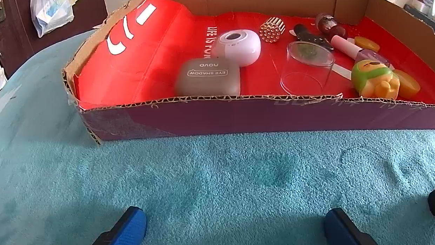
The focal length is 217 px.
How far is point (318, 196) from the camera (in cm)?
11.5
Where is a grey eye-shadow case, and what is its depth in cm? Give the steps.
Location: (208, 77)
Edge pixels: (177, 76), (240, 76)
Apparent span = 240 - 177 = 63 px
Physical span ≈ 4.6 cm
Distance = focal length · physical span / apparent span = 217 · 4.6 / 63 = 15.8 cm
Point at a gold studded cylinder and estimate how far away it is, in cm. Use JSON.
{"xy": [272, 25], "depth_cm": 21.2}
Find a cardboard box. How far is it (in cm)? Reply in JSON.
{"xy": [271, 120], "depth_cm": 12.8}
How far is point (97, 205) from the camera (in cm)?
10.9
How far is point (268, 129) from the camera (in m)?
0.138
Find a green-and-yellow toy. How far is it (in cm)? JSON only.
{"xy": [375, 80], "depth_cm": 14.1}
